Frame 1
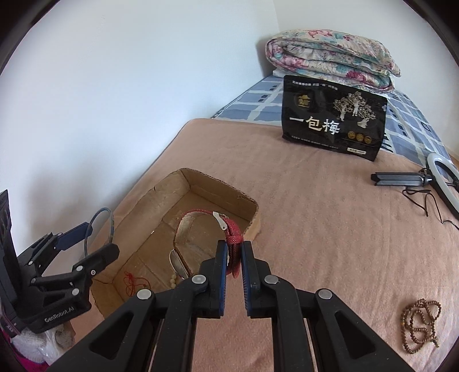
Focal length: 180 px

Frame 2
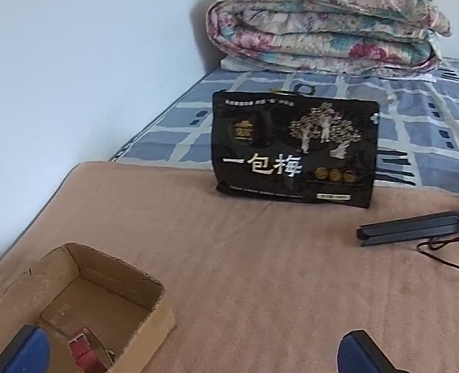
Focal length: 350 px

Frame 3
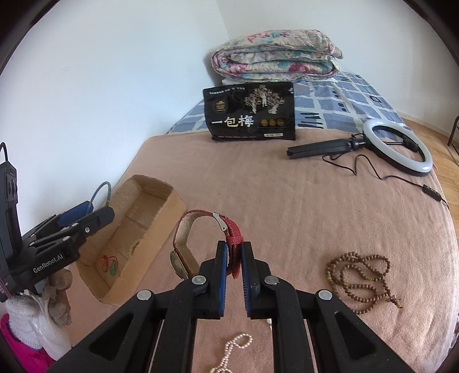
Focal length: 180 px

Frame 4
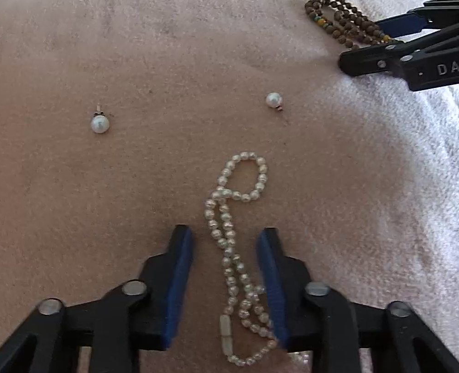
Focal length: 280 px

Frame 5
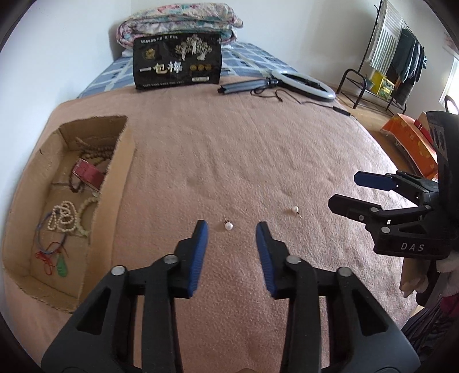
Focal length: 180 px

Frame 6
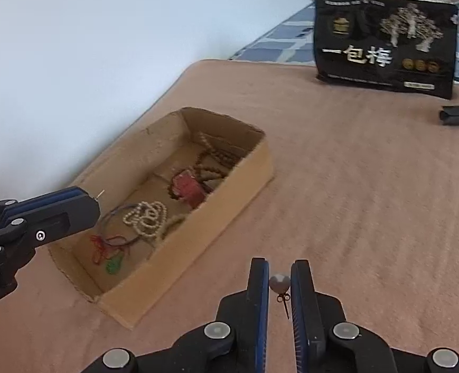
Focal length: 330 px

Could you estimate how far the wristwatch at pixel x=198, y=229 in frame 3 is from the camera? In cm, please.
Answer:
About 31.8 cm from the camera.
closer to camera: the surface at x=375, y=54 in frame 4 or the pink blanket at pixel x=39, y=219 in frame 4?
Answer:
The pink blanket at pixel x=39, y=219 in frame 4 is in front.
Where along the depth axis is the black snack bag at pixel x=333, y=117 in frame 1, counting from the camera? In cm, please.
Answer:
The depth is 29.4 cm.
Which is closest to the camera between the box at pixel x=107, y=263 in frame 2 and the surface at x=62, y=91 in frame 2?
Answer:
The box at pixel x=107, y=263 in frame 2 sits closer.
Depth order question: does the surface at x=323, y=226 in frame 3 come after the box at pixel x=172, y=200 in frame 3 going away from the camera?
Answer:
no
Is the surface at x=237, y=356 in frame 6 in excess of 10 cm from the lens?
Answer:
no
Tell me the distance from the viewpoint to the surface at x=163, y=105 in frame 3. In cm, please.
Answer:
The depth is 64.4 cm.
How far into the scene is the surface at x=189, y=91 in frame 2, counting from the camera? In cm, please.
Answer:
Close to 103.2 cm.
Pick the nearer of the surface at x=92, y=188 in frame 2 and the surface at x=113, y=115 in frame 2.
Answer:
The surface at x=92, y=188 in frame 2 is nearer the lens.
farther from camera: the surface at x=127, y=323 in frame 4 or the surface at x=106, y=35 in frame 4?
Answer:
It would be the surface at x=106, y=35 in frame 4.
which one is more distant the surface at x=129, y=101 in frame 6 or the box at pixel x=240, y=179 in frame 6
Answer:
Farther: the surface at x=129, y=101 in frame 6
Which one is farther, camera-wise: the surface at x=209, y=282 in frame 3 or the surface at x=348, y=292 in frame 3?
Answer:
I think the surface at x=348, y=292 in frame 3.
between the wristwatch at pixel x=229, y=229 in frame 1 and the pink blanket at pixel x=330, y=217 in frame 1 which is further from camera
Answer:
The pink blanket, it's more distant.
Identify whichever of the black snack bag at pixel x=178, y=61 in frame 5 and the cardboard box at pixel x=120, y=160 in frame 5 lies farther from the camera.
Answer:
That's the black snack bag.
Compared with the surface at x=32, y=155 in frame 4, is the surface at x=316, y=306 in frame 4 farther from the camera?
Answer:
no
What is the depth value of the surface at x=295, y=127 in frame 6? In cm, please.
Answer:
I'd estimate 45.3 cm.
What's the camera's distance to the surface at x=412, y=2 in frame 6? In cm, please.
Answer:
The camera is 36.8 cm from the surface at x=412, y=2 in frame 6.
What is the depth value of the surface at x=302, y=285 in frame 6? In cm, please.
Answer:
Somewhere near 10.1 cm.
